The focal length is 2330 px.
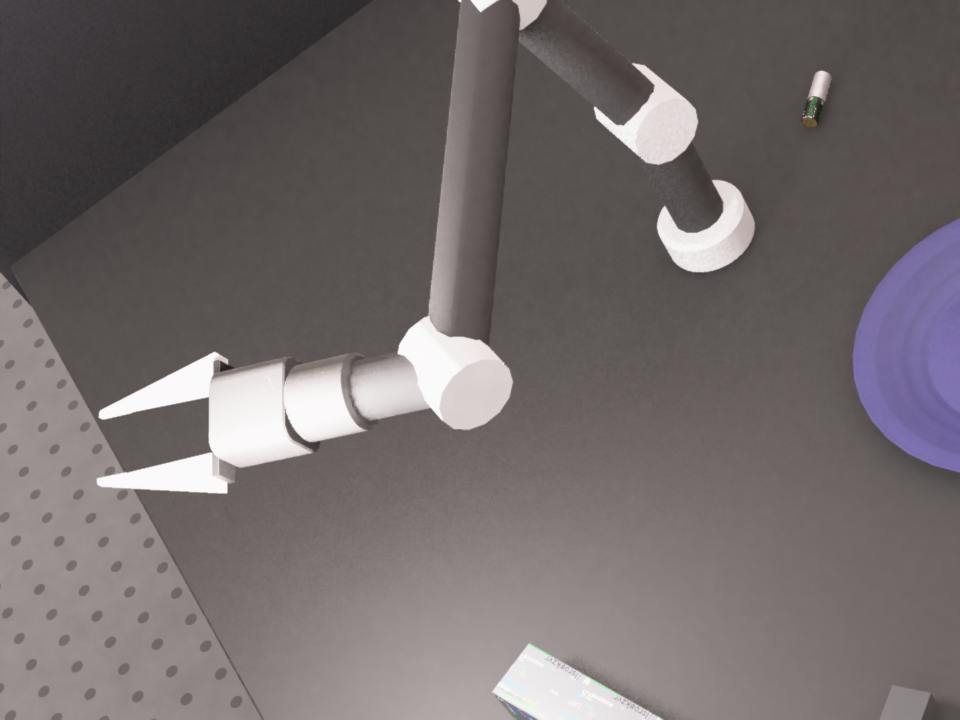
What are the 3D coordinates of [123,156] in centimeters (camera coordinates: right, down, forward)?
(-34.2, -19.5, 223.8)

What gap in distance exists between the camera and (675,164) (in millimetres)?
1798

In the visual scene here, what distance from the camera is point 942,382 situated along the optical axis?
1.71 meters

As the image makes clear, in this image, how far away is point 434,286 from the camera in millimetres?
1573

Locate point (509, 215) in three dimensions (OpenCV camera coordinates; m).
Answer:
(0.025, -0.124, 2.008)

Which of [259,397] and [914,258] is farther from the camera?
[914,258]

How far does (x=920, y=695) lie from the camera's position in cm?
154.5

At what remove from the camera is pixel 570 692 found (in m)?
1.64

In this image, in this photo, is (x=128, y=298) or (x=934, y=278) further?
(x=128, y=298)

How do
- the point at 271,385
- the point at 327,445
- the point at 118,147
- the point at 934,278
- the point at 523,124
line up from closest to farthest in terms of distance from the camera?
the point at 271,385 < the point at 934,278 < the point at 327,445 < the point at 523,124 < the point at 118,147

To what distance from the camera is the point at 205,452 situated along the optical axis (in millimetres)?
1990

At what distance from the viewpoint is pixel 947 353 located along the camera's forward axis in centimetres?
172.3

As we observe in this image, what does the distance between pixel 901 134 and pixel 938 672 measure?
0.50 meters

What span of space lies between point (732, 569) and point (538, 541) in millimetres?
166

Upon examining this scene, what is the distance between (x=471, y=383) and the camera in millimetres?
1539

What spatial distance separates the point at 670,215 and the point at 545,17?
0.26m

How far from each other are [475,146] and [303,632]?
452 mm

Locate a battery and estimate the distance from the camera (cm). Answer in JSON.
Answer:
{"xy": [816, 99], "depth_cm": 192.0}
